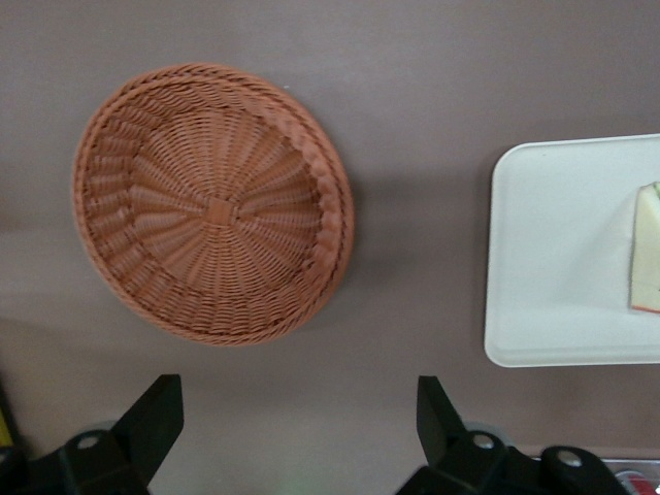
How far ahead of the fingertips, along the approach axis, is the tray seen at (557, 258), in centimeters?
28.5
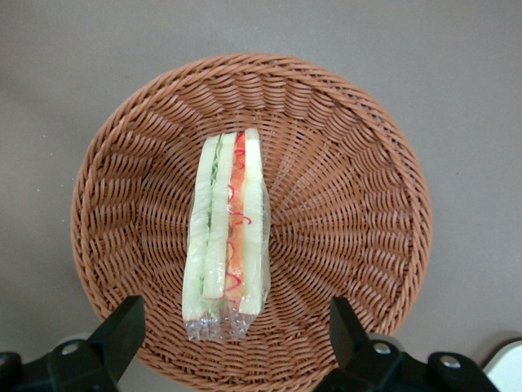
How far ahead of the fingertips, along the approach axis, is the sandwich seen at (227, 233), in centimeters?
4.9
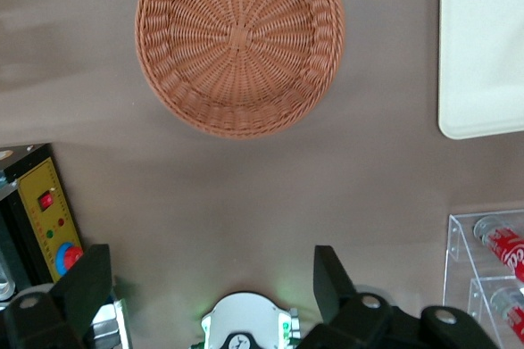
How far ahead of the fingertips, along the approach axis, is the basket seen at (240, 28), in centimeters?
38.6
